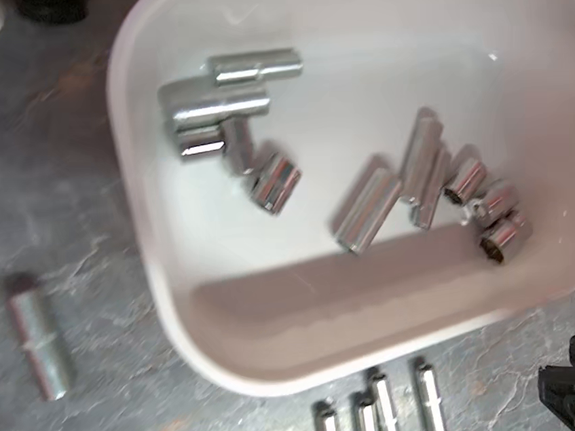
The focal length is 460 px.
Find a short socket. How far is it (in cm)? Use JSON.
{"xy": [503, 240], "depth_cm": 28.5}
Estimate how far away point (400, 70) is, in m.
0.273
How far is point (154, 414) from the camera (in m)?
0.238
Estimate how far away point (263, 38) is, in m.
0.231
